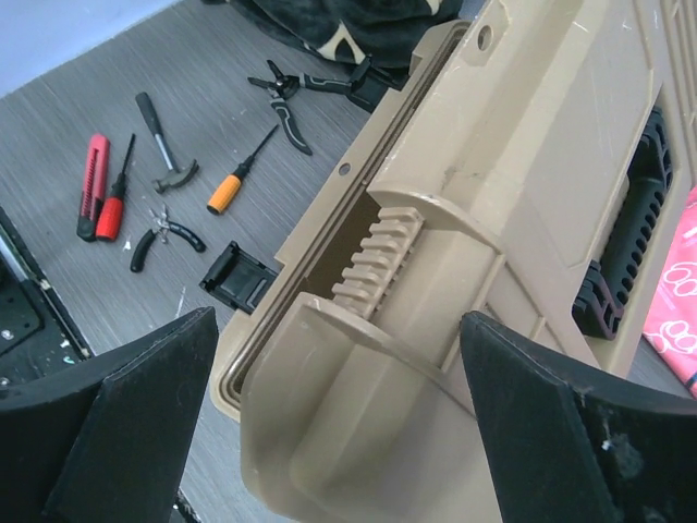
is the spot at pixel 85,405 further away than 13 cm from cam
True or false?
False
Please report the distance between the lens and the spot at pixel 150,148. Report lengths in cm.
59.1 cm
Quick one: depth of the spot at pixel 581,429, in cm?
7.3 cm
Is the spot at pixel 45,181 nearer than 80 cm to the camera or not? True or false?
True
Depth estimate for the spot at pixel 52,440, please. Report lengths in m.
0.066 m
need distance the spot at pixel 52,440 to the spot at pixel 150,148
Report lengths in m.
0.600 m
